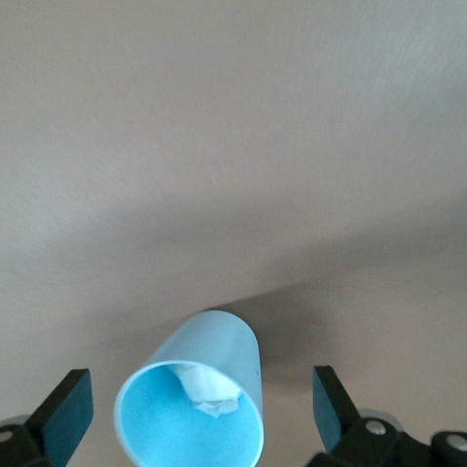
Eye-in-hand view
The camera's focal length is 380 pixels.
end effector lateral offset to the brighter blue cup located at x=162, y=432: 2.4 cm to the left.
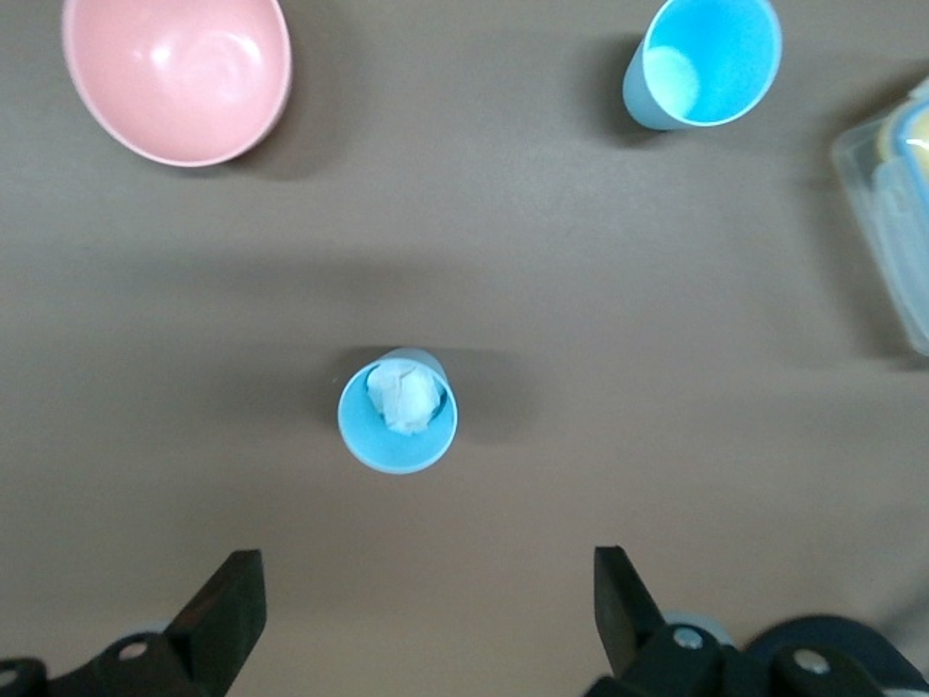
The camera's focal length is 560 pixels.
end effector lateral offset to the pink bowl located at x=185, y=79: 17.6 cm to the left.
